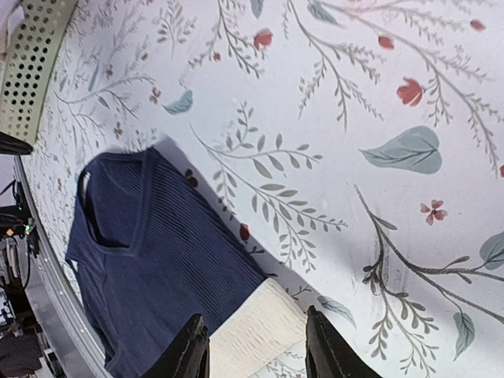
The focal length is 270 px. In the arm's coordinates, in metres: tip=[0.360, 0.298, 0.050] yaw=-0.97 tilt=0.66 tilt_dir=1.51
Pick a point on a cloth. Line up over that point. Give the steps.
Cloth: pixel (268, 323)
Going straight down, the gripper lands at: (297, 287)
Error right in the picture ≈ -0.012 m
Error up in the picture ≈ -0.019 m
Picture right, in the arm's axes = (cos(yaw), sin(yaw)) = (cos(-0.97), sin(-0.97)) = (0.565, -0.825)
Picture up, in the arm's axes = (-sin(yaw), cos(yaw)) = (0.825, 0.565)
Move = error right * picture right + error up * picture up = -0.012 * (0.565, -0.825) + (-0.019) * (0.825, 0.565) = (-0.022, -0.001) m
New position = tip + move = (0.360, 0.298) + (-0.022, -0.001) = (0.338, 0.297) m
Distance to move = sqrt((-0.022)^2 + (-0.001)^2) = 0.022 m
Lined up before moving (within 0.02 m)? 0.022 >= 0.02, so no
